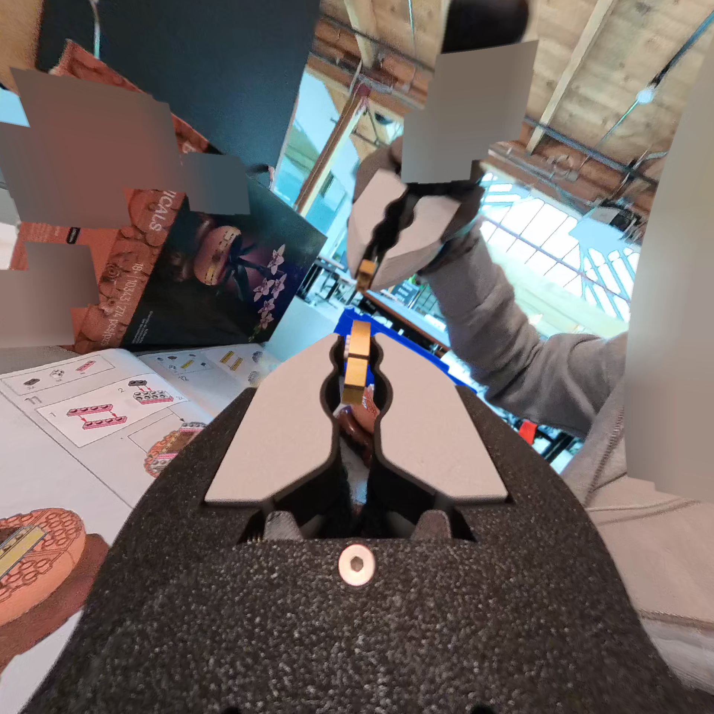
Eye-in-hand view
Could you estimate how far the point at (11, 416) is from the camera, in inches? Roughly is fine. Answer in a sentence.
The point at (11, 416) sits about 7 inches away.
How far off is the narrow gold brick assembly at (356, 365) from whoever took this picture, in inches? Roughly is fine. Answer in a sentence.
The camera is 5 inches from the narrow gold brick assembly at (356, 365).
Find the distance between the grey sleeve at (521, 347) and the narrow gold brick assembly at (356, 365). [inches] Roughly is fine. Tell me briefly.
Approximately 13 inches.
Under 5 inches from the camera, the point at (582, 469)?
nope
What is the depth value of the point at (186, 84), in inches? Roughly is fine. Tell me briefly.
Roughly 12 inches.
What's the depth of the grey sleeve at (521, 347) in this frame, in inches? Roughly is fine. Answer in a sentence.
I'd say 15 inches.
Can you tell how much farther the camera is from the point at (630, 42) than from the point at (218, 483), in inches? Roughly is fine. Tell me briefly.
Roughly 90 inches.
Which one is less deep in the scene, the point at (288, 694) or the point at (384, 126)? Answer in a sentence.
The point at (288, 694) sits closer.
